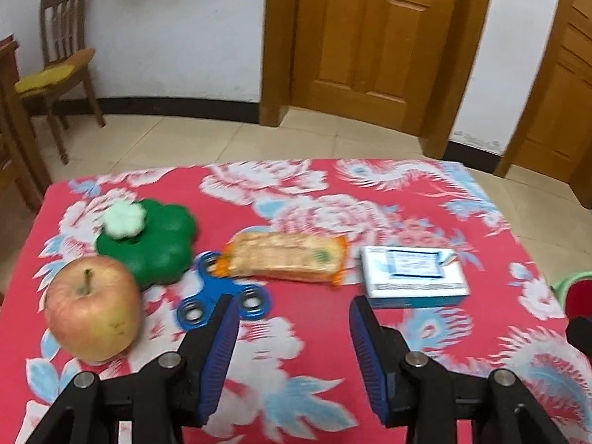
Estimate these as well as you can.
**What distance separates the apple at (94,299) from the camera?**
That's 5.8 inches.

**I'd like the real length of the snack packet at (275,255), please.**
Best guess, 3.8 inches.

